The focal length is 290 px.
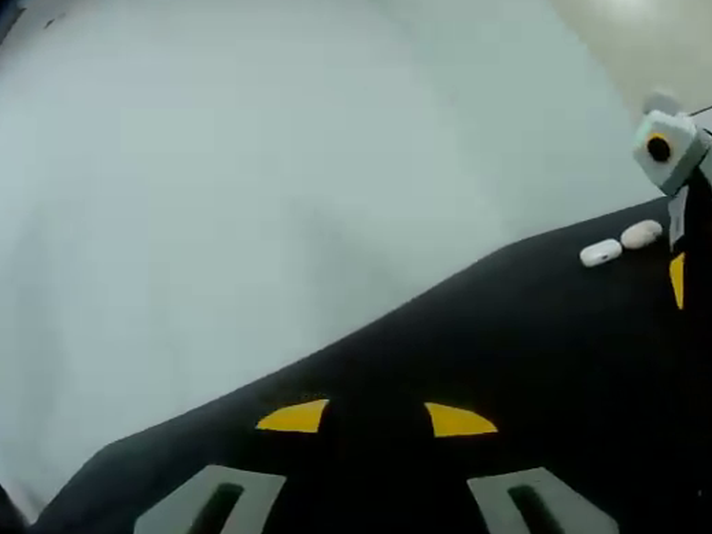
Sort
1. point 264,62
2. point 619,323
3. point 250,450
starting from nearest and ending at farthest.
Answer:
point 250,450, point 619,323, point 264,62

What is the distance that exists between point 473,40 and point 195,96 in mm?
753

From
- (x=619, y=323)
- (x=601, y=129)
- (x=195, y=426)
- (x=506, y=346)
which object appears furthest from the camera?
(x=601, y=129)

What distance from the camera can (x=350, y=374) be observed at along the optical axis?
33.4 cm

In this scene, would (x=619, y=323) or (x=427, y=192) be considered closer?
(x=619, y=323)

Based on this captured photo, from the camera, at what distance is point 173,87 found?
50.5cm

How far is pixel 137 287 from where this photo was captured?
1.478 feet

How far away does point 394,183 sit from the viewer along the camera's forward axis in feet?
2.254

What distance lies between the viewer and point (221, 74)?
21.85 inches

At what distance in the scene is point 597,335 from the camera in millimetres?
153

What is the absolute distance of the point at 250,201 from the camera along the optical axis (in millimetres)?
560

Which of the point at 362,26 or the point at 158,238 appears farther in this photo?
the point at 362,26

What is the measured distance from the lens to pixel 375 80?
71.3 centimetres

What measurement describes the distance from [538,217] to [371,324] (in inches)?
21.54

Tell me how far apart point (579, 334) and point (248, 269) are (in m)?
0.536

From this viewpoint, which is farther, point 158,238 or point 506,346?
point 158,238

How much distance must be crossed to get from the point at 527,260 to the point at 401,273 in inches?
11.22

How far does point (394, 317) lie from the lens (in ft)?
1.797

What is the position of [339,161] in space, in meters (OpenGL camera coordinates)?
(-0.041, 0.244, -0.642)

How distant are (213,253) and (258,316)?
0.500ft

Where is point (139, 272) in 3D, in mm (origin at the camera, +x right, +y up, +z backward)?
(-428, -9, -455)

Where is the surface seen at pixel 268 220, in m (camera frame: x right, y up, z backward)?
(-0.179, 0.095, -0.569)

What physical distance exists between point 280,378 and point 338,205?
37.6 centimetres
